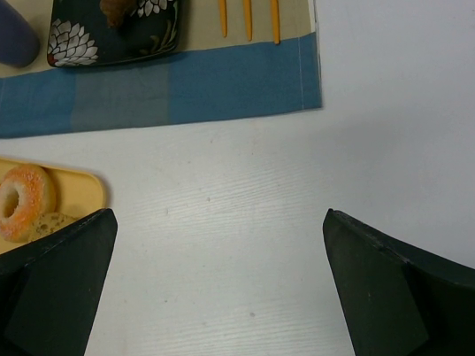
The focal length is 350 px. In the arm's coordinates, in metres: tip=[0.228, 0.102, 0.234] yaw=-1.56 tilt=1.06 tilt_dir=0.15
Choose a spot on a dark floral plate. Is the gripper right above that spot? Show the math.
Dark floral plate: pixel (81, 37)
Going straight down, the gripper lands at: (275, 228)
Gap right in the picture ≈ -0.253 m
Gap up in the picture ≈ 0.259 m
Picture right, in the arm's axes = (cos(yaw), sin(yaw)) = (cos(-1.56), sin(-1.56)) = (0.011, -1.000)
Picture up, in the arm's axes = (-sin(yaw), cos(yaw)) = (1.000, 0.011)
Move = gap right × picture right + gap up × picture up = -0.253 × (0.011, -1.000) + 0.259 × (1.000, 0.011) = (0.256, 0.256) m
Goal = tip + move = (0.228, 0.102) + (0.256, 0.256) = (0.484, 0.358) m
Length of the move = √(0.256² + 0.256²) = 0.362 m
Lined up (within 0.02 m)? 0.362 ≥ 0.02, so no
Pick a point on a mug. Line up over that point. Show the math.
Mug: pixel (3, 43)
Going straight down, the gripper lands at: (275, 228)
Gap right in the picture ≈ -0.335 m
Gap up in the picture ≈ 0.236 m
Picture right, in the arm's axes = (cos(yaw), sin(yaw)) = (cos(-1.56), sin(-1.56)) = (0.011, -1.000)
Picture up, in the arm's axes = (-sin(yaw), cos(yaw)) = (1.000, 0.011)
Move = gap right × picture right + gap up × picture up = -0.335 × (0.011, -1.000) + 0.236 × (1.000, 0.011) = (0.232, 0.338) m
Goal = tip + move = (0.228, 0.102) + (0.232, 0.338) = (0.460, 0.440) m
Length of the move = √(0.232² + 0.338²) = 0.410 m
Lined up before the move (within 0.02 m)? 0.410 ≥ 0.02, so no
